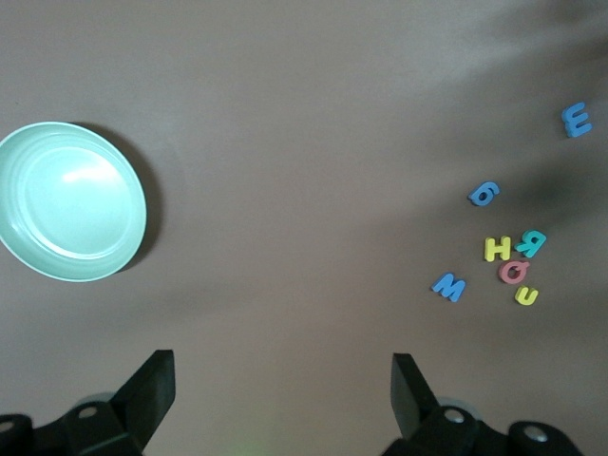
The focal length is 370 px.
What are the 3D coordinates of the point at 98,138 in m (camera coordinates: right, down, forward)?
(-0.243, -0.109, 0.425)

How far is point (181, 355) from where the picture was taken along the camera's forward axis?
52.8 centimetres

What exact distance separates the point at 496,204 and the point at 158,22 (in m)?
0.47

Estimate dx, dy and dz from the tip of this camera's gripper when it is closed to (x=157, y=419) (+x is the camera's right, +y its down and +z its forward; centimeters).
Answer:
(-4.4, 0.6, -3.2)

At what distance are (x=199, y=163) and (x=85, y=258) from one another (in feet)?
0.66

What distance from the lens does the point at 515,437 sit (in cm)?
9.5

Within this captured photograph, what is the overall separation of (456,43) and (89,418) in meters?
0.48

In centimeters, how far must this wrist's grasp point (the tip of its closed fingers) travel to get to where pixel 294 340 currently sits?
36.8

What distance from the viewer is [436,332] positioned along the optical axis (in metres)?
0.52

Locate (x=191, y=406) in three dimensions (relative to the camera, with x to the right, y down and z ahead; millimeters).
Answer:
(-174, 262, 550)

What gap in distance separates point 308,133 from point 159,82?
0.19 metres

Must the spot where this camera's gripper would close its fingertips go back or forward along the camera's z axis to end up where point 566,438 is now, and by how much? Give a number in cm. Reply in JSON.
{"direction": "back", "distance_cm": 6.9}

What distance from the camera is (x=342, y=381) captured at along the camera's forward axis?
0.54 m

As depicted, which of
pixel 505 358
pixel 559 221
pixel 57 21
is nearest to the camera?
pixel 57 21

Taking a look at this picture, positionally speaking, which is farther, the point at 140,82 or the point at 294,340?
the point at 294,340

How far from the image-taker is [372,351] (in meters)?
0.53

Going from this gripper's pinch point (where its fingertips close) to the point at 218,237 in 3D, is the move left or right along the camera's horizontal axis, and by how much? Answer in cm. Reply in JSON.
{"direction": "left", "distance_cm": 10.6}

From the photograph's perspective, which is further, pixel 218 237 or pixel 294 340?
pixel 294 340

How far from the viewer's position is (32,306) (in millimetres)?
510

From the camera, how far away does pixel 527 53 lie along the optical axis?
16.73 inches

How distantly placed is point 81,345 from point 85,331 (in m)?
0.03

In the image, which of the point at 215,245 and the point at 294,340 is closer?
the point at 215,245

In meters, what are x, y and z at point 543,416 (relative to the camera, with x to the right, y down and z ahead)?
(0.359, 0.279, 0.552)

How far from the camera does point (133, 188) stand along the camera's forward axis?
0.46 metres

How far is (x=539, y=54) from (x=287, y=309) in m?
0.44

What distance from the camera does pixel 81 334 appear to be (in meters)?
0.52

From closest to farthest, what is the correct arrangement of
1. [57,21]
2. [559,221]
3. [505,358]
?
[57,21]
[559,221]
[505,358]
